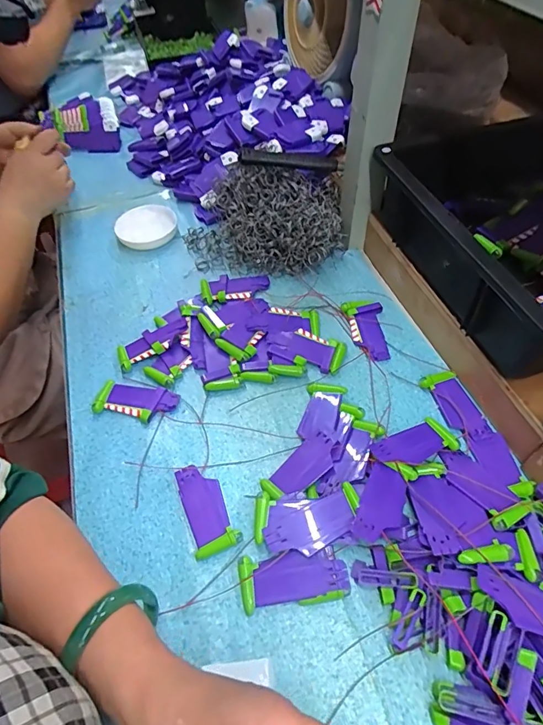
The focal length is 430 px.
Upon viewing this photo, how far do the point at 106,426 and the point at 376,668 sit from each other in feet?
1.102

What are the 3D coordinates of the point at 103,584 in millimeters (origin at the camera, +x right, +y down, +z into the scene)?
(-123, 163, 316)

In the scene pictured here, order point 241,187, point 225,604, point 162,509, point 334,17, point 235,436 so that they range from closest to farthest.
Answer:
point 225,604, point 162,509, point 235,436, point 241,187, point 334,17

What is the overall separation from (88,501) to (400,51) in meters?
0.537

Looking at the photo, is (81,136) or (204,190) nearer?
(204,190)

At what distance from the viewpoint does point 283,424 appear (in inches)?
18.16

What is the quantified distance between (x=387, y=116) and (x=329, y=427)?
34.5 centimetres

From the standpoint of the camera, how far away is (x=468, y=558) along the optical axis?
0.347 m

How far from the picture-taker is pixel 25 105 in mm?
1068

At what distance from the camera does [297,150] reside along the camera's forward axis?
63.3 cm

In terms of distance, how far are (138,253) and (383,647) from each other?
0.565 metres

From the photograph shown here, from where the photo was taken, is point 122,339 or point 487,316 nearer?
point 487,316

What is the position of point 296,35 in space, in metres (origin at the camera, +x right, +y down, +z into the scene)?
(0.042, -0.558, 0.737)

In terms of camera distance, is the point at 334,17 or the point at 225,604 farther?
the point at 334,17

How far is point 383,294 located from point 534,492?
0.922 feet

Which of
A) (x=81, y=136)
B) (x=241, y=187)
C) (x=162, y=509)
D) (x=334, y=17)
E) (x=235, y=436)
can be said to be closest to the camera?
(x=162, y=509)

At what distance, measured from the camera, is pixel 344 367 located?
1.621ft

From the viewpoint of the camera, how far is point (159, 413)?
46.9cm

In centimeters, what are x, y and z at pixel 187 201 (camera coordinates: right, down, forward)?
(-13.5, -25.9, 69.8)

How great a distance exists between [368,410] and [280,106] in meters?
0.535

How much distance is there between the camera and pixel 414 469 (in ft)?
1.325

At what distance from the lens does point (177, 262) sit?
24.72 inches

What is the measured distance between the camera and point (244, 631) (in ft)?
1.149
